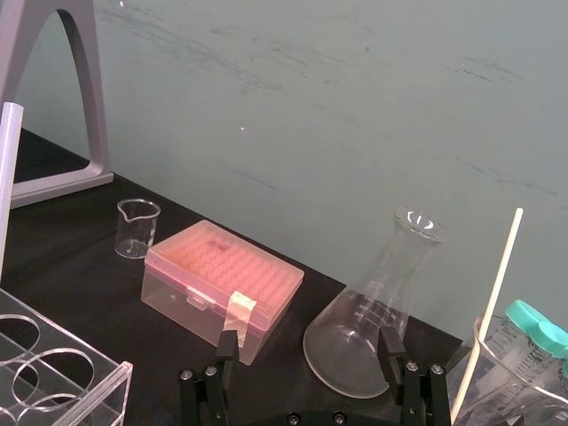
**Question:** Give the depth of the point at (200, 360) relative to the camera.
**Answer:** 269 millimeters

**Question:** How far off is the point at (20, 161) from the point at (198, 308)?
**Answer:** 349 millimeters

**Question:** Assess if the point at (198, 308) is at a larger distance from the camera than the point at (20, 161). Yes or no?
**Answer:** No

